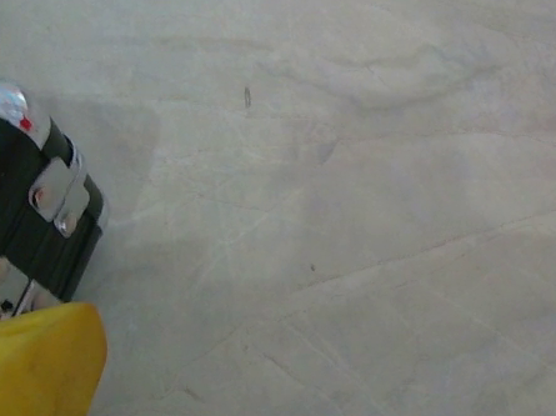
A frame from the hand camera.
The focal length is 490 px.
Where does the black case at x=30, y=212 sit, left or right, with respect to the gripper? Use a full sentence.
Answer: The side of the gripper that the black case at x=30, y=212 is on is the left.
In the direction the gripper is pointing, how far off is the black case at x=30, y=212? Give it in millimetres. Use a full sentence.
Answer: The approach depth from the fingertips to the black case at x=30, y=212 is about 25 mm.
